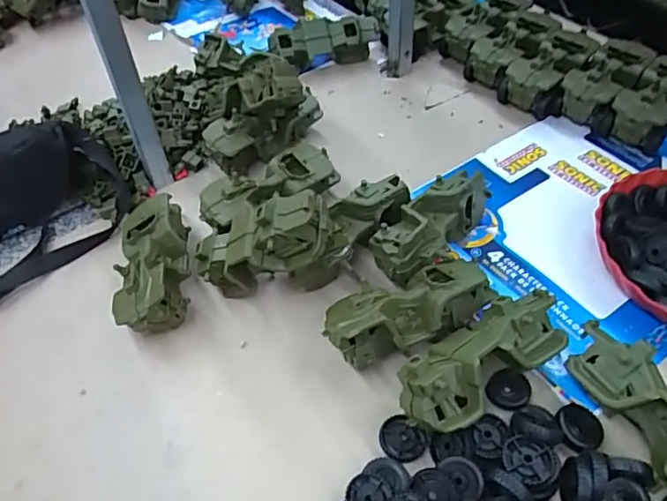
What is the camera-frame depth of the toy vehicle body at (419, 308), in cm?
59.8
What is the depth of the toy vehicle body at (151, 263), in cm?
66.6
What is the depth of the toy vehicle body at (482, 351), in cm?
54.1
